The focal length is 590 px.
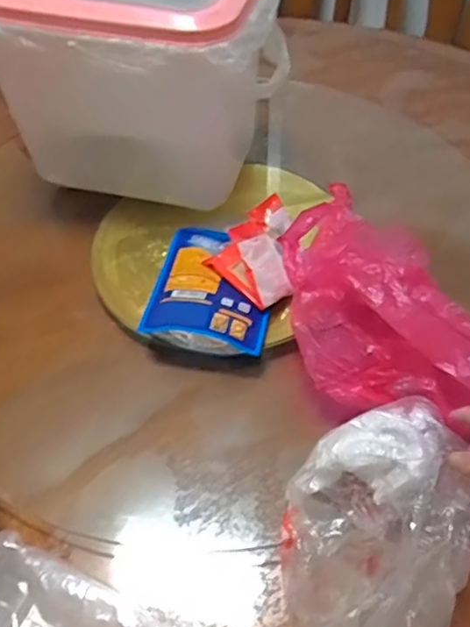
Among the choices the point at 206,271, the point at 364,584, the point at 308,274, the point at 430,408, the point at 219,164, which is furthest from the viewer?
the point at 219,164

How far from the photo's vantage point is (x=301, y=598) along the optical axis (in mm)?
479

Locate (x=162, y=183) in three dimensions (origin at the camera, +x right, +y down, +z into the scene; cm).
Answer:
(-8.9, -16.1, 76.2)

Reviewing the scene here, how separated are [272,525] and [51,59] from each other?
1.663 feet

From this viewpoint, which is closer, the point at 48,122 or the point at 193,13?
the point at 193,13

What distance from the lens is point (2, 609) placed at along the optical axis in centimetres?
48.9

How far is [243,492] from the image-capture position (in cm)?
58.2

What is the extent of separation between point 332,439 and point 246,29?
0.396 meters

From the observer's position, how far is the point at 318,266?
0.588 metres

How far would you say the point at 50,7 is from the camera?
1.926 feet

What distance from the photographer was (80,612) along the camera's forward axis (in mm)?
477

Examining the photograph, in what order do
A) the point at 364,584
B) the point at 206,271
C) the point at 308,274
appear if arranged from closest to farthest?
the point at 364,584 < the point at 308,274 < the point at 206,271

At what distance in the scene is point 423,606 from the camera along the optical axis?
16.47 inches

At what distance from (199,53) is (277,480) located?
0.415 m

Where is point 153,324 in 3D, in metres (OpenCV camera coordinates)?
(-0.087, 0.013, 0.643)

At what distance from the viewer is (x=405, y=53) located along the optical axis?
3.402 feet

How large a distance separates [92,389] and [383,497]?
0.358m

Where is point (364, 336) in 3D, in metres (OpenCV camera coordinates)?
(0.135, 0.024, 0.610)

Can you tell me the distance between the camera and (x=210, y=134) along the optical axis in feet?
2.252

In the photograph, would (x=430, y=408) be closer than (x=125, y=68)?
Yes

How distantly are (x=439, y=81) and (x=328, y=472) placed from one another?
759mm

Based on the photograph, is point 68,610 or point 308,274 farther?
point 308,274

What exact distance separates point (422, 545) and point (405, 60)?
856 millimetres
